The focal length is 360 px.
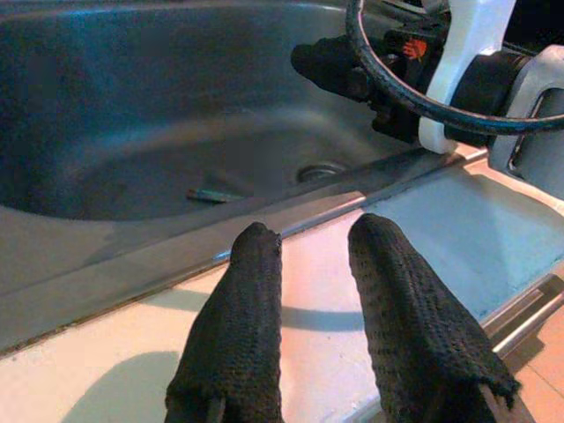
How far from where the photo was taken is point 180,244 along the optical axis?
0.139m

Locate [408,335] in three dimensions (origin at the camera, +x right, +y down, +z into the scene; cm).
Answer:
(2.2, 2.1, 6.2)

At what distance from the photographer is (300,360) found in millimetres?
115

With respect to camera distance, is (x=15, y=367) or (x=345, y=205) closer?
(x=15, y=367)

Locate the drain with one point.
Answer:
(319,171)

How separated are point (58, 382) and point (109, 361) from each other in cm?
1.4

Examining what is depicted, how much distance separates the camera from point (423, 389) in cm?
5.7

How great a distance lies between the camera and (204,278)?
0.441 feet

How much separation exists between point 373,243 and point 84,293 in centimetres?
9.7

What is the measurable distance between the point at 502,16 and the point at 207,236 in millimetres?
163

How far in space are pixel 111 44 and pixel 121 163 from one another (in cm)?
13.6

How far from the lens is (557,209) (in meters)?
0.192

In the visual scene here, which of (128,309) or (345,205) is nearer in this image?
(128,309)

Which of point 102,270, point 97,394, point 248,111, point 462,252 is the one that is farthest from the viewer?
point 248,111

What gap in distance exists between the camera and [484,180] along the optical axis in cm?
20.1

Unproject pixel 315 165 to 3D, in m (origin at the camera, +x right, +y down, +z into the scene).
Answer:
(0.045, -0.074, 0.512)

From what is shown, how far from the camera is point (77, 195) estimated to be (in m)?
0.389

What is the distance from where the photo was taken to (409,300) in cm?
6.6
